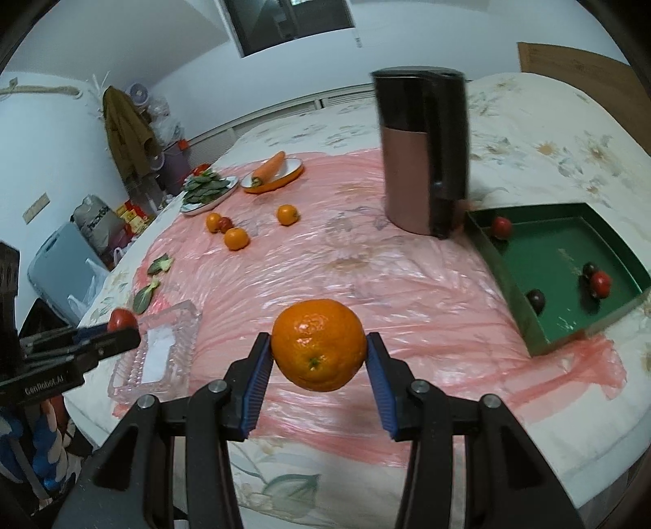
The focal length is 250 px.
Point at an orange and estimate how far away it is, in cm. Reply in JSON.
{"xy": [317, 337], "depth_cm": 9.7}
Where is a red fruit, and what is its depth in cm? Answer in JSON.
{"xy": [123, 318], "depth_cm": 15.3}
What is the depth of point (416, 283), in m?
0.27
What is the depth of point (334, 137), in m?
0.76
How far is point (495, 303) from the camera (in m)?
0.21
